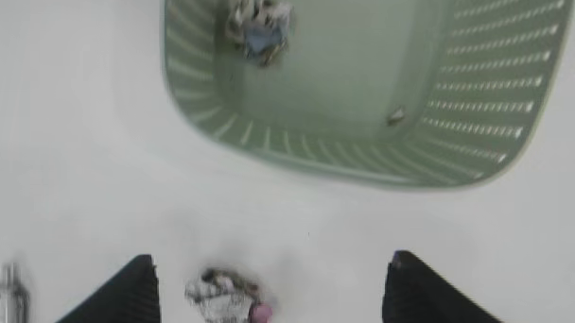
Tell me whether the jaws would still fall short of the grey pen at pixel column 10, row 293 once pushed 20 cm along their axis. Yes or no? No
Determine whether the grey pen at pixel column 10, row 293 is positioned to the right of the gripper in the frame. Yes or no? No
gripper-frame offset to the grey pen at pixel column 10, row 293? Left: 14.1 cm; down: 9.7 cm; forward: 11.1 cm
